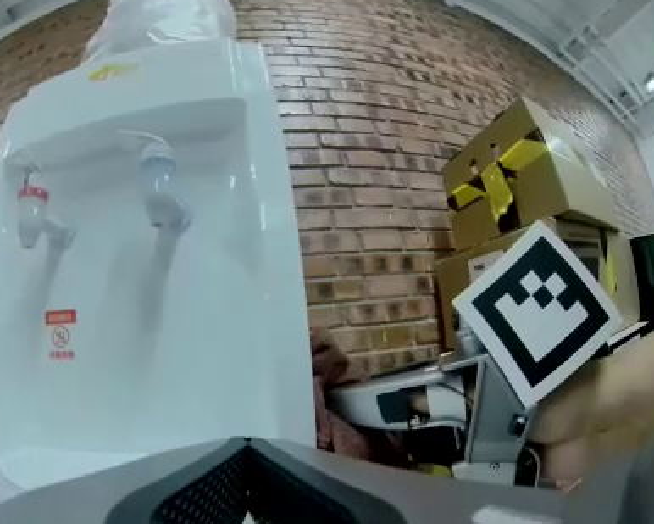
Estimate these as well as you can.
Distance of the spot at (314, 304) from the lens?
[1] 126.2 centimetres
[2] 60.4 centimetres
2
So how far away from us is the spot at (283, 175) in this picture?
[1] 39.0 centimetres
[2] 18.8 centimetres
[3] 9.1 centimetres
2
Let me know whether the dispenser near (144, 287) is farther from the camera than 31 centimetres.
[1] Yes
[2] No
2
Let me know the depth of the spot at (265, 379).
[1] 62.6 centimetres
[2] 32.2 centimetres
[3] 16.6 centimetres
[4] 8.5 centimetres
3
